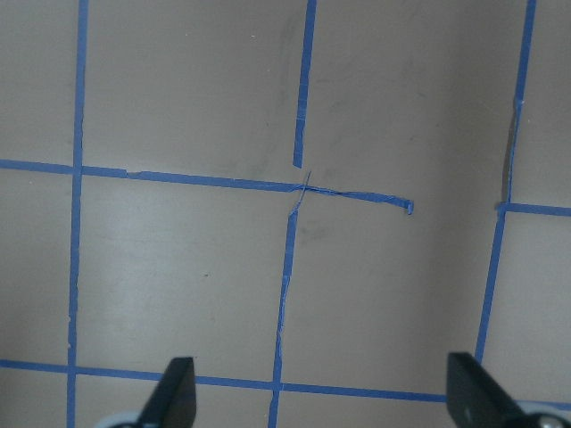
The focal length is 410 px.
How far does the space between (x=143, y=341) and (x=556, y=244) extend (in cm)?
48.9

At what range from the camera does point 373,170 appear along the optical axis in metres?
0.462

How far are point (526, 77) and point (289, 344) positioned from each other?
1.310 feet

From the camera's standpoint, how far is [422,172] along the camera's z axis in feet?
1.517

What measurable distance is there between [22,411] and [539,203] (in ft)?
2.132

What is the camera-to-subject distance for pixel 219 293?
477 millimetres

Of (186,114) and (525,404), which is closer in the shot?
(186,114)

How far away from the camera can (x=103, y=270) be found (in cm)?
47.2

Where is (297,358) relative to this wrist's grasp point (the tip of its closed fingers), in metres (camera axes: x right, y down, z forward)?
(0.001, 0.111, 0.326)

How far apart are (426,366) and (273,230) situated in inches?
9.56

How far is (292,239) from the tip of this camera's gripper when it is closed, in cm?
31.2

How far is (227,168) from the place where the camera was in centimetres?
46.0

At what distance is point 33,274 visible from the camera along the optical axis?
1.548 ft

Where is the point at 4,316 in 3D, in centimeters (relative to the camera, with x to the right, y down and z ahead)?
(-32.6, 11.7, 47.7)

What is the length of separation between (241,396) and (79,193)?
300mm

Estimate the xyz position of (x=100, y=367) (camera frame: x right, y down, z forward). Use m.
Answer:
(-0.219, 0.179, 0.486)

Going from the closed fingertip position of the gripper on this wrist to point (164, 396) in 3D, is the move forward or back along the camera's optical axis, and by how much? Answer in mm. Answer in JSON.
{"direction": "back", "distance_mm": 42}

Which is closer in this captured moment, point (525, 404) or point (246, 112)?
point (246, 112)

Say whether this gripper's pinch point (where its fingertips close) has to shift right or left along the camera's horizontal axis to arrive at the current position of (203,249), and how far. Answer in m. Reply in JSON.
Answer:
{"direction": "left", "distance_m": 0.106}

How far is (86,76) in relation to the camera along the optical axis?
1.467 feet

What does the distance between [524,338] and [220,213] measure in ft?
1.257

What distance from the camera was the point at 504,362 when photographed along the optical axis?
1.605 feet

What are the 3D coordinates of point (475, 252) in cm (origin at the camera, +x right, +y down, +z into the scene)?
(21.7, 4.2, 47.4)

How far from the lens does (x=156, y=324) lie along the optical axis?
1.576 ft
